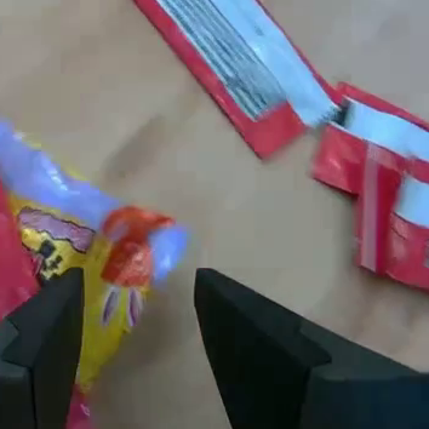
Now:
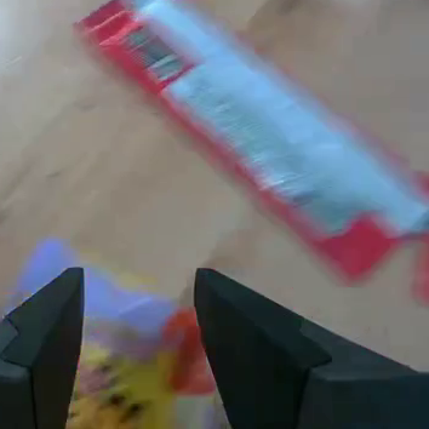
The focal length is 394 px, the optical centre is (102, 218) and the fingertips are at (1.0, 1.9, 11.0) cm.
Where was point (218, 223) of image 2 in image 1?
[154, 100]
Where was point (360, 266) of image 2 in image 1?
[273, 148]
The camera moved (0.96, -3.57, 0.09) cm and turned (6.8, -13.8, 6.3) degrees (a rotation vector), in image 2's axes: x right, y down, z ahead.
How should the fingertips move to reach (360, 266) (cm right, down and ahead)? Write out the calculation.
In image 1: (273, 148)
Lens distortion: small
Without the rotation = (273, 148) rotated by (-6.8, 13.8, -6.3) degrees = (389, 163)
Shift in y = 163 - 266 = -103 px
Pixels from centre = 163 - 218 = -55 px
Depth = (focal length · move down - pixels from centre · move ahead) / shift = (394 · (-3.57) - (-55) · 0.09) / (-103) = (-1406.58 - (-4.95)) / (-103) = -1401.63 / (-103) = 13.6 cm
Right of the camera = (x - centre x) · depth / focal length = (360 - 102) · 13.6 / 394 = 8.9 cm
Down from the camera = (y - centre y) · depth / focal length = (266 - 218) · 13.6 / 394 = 1.7 cm
From the fingertips = (right, down, depth) - fingertips = (8.9, 1.7, 13.6) - (1.0, 1.9, 11.0) = (7.9, -0.2, 2.6) cm
Between the fingers? no
